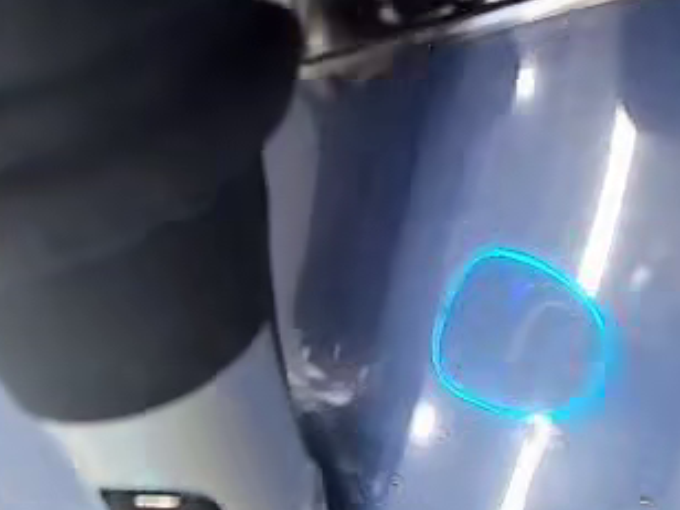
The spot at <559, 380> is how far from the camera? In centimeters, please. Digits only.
12.9
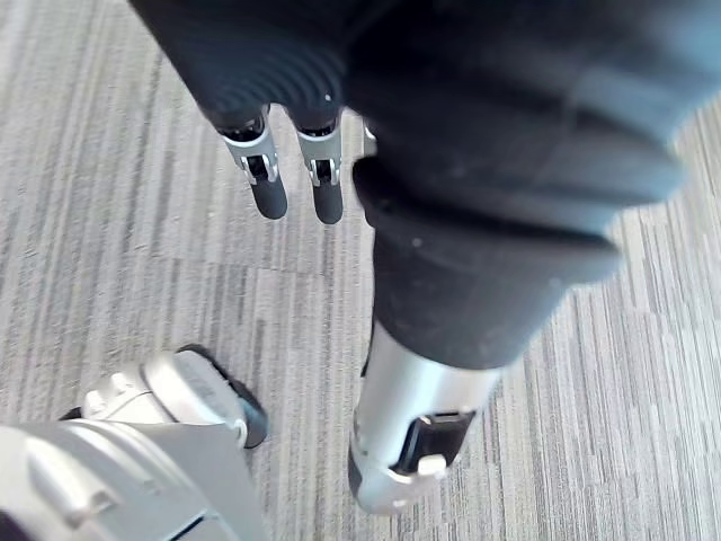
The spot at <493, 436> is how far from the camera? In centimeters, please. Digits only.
76.5
